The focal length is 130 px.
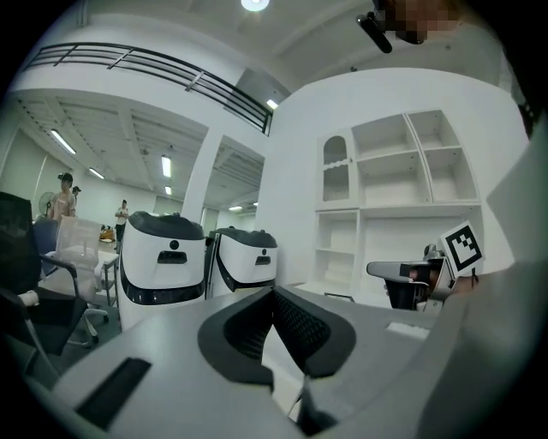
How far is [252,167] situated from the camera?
2894 millimetres

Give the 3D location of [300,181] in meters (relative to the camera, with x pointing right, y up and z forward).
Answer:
(0.309, 0.428, 1.386)

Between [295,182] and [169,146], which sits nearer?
[295,182]

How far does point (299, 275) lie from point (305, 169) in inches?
44.22

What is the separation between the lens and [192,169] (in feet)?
10.166

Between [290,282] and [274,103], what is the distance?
14.409 feet

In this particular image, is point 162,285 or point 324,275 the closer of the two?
point 162,285

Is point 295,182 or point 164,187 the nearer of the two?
point 295,182

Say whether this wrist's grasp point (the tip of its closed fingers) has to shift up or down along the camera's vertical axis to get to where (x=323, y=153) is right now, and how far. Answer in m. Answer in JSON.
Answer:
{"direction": "up", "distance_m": 0.573}

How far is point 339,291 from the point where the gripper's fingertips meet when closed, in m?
0.771

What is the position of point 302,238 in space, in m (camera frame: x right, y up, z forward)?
(0.287, -0.185, 1.231)

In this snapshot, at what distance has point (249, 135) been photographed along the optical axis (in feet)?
6.167

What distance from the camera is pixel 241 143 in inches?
70.78

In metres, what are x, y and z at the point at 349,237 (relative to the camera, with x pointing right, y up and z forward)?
(0.587, -0.133, 0.902)

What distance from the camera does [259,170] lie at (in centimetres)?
296.4

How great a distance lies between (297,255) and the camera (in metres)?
1.233

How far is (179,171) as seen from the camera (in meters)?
3.163

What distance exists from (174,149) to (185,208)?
6.887ft

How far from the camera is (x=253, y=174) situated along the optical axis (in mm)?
3205

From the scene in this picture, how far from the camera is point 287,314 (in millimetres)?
82

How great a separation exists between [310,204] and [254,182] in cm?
271.5

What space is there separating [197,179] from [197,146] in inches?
57.26

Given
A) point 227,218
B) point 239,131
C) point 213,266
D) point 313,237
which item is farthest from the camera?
point 227,218

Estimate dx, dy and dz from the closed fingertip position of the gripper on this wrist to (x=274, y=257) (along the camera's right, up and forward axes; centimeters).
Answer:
(0.4, -29.3, 104.2)

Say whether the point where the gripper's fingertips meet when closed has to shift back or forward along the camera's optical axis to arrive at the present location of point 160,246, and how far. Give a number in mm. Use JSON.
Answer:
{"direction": "forward", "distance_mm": 443}

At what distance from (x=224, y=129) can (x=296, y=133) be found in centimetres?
103.9

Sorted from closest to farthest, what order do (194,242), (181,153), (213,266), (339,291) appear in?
(339,291) < (194,242) < (213,266) < (181,153)
